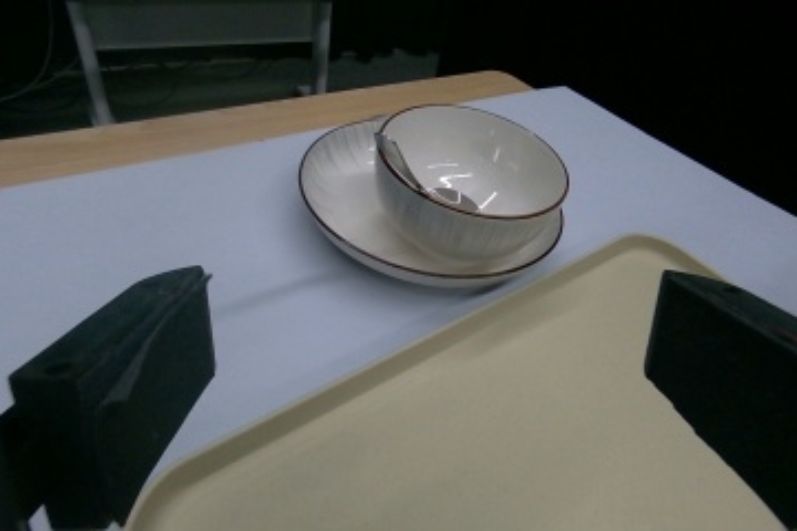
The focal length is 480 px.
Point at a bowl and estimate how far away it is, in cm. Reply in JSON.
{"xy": [472, 175], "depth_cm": 32.9}
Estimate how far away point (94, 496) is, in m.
0.061
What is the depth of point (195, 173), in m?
0.351
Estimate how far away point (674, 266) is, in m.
0.348
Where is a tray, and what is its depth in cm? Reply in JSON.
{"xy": [508, 428], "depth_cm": 23.5}
